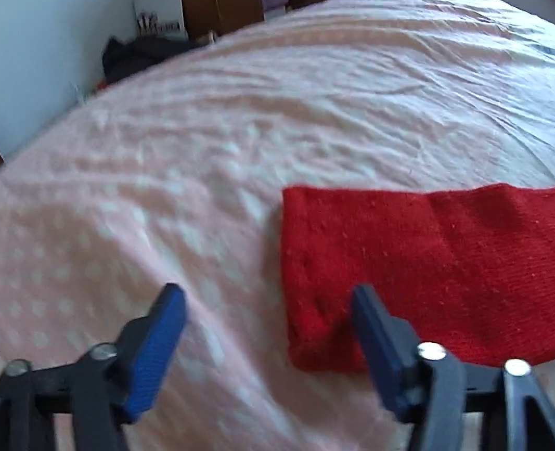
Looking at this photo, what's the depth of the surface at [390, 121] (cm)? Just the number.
21.5
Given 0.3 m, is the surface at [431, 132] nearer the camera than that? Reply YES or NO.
YES
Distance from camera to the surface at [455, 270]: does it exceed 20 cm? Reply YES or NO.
NO
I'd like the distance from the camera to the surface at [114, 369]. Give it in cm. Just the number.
6.8
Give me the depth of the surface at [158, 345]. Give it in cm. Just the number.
8.6
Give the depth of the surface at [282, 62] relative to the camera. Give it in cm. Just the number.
28.2
